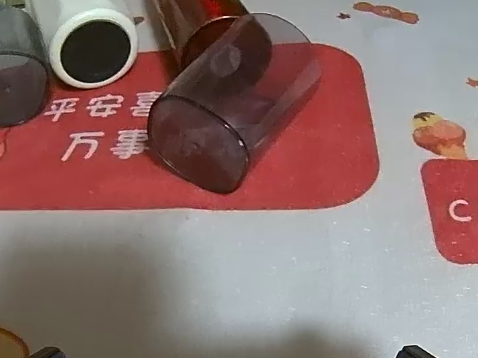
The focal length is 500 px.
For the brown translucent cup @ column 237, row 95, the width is 5.8 cm.
